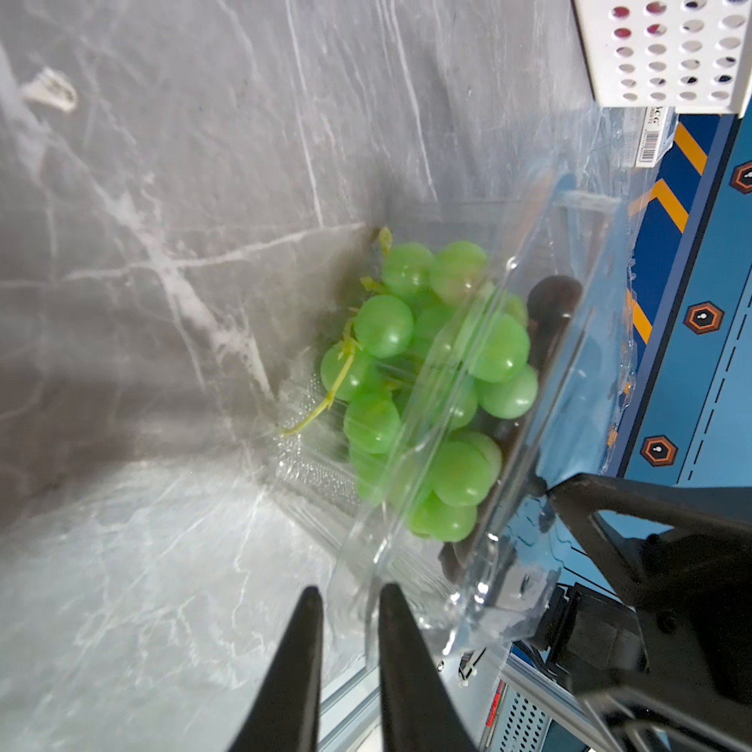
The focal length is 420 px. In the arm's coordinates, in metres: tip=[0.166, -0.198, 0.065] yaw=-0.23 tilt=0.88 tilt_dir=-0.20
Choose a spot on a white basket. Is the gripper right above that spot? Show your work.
White basket: pixel (673, 53)
Where the gripper would land: (218, 501)
Offset right in the image ~ 0.273 m
Offset up in the image ~ 0.133 m
Image right, in the arm's axes = (cos(yaw), sin(yaw)) = (cos(-0.23), sin(-0.23)) = (0.974, -0.228)
Image up, in the arm's axes = (-sin(yaw), cos(yaw)) = (0.228, 0.974)
Move = offset right * image right + offset up * image up = 0.273 * (0.974, -0.228) + 0.133 * (0.228, 0.974) = (0.296, 0.067) m
New position = tip + move = (0.166, -0.198) + (0.296, 0.067) = (0.462, -0.131) m
Distance to move = sqrt(0.296**2 + 0.067**2) = 0.303 m
Lined up (within 0.02 m)? 0.303 >= 0.02, so no
